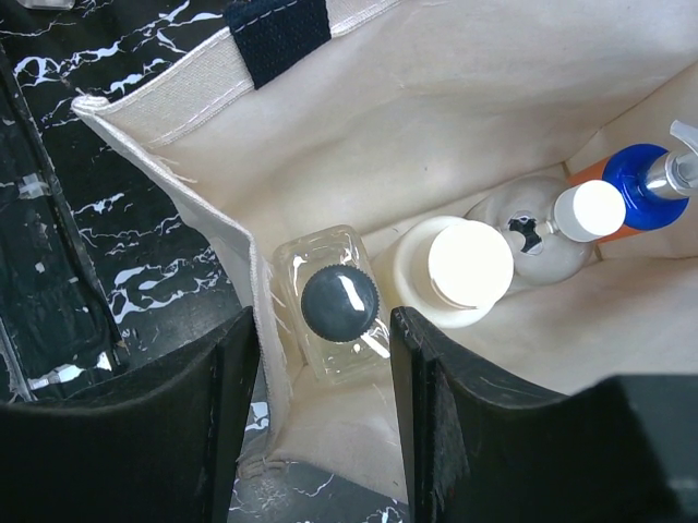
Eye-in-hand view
canvas bag position in the image	458,98
white-capped bottle position in the image	464,267
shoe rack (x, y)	can't see any shoe rack
pixel of the little bottle	338,305
